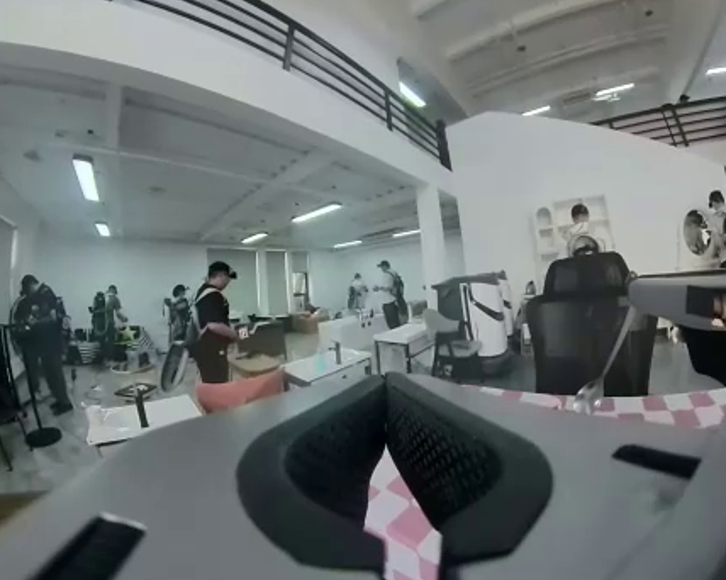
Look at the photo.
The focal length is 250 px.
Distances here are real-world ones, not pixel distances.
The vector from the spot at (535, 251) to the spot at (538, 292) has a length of 0.58 m.
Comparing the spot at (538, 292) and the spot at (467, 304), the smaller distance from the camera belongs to the spot at (467, 304).
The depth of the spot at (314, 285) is 7.77 m.
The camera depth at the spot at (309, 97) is 1.75 m.
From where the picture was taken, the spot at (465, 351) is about 2.20 m away.
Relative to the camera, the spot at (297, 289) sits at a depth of 7.04 m.
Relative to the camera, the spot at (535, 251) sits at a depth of 3.16 m.
